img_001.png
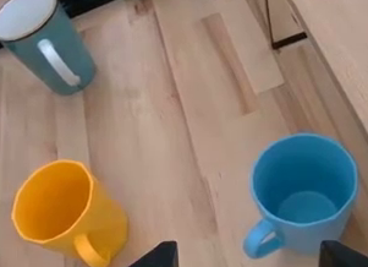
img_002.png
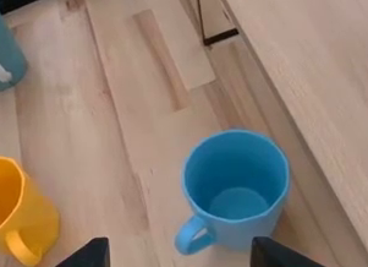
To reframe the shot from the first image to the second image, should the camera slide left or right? Right
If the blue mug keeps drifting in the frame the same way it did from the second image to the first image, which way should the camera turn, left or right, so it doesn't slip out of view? Right
